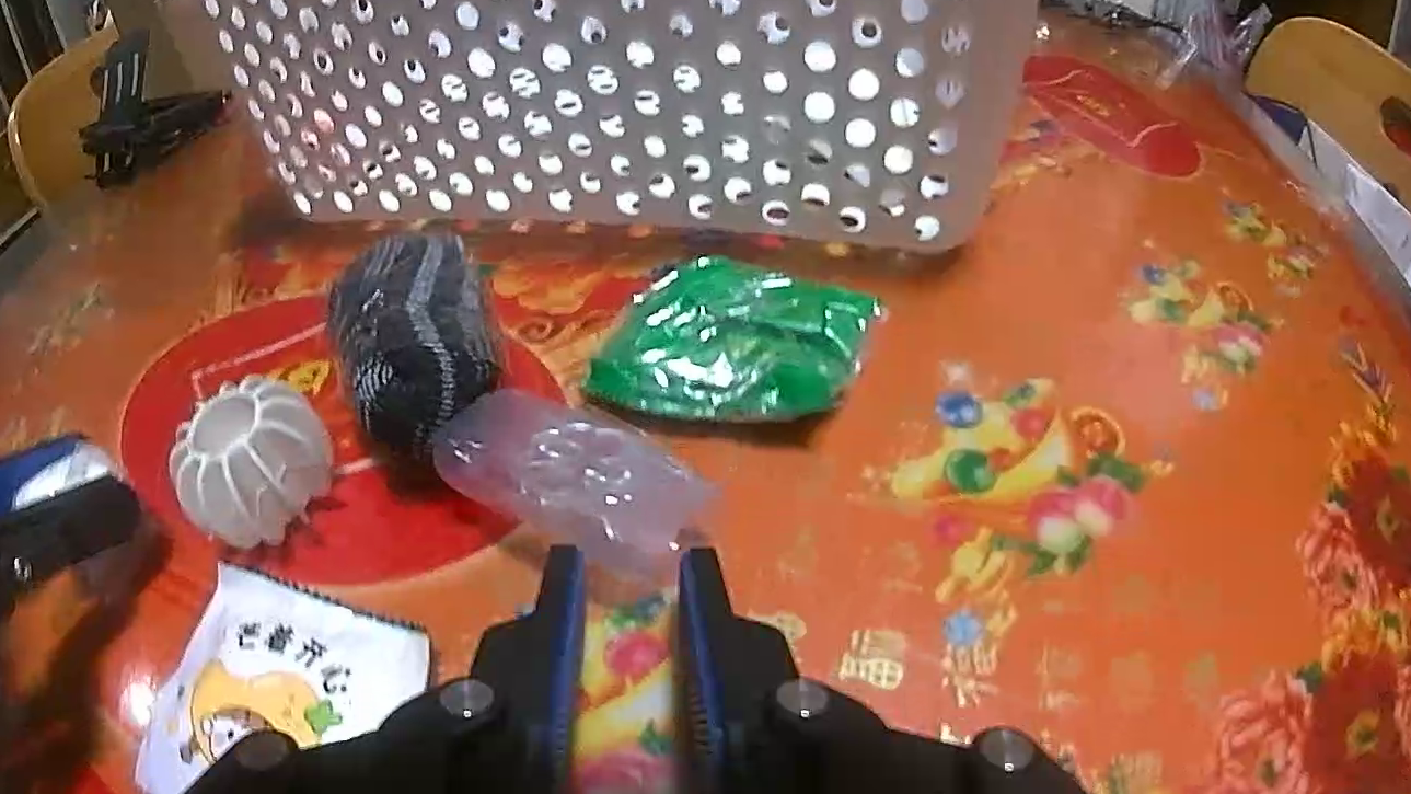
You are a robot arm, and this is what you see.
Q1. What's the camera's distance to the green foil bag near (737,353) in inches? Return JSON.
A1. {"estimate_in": 6.5}

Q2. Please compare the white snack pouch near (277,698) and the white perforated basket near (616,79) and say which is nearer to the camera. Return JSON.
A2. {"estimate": "white snack pouch"}

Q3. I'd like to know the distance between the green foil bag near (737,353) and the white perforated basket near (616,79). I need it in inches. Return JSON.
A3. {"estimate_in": 3.2}

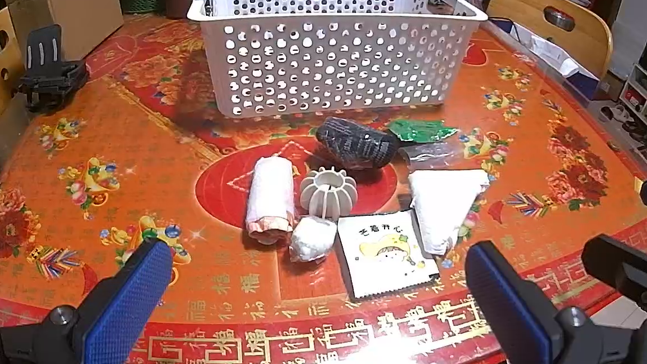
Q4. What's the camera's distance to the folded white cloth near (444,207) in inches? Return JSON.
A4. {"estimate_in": 10.0}

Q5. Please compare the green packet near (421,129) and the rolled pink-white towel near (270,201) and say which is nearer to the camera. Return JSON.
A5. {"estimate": "rolled pink-white towel"}

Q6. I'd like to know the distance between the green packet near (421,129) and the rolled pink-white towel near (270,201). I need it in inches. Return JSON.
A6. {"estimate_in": 6.8}

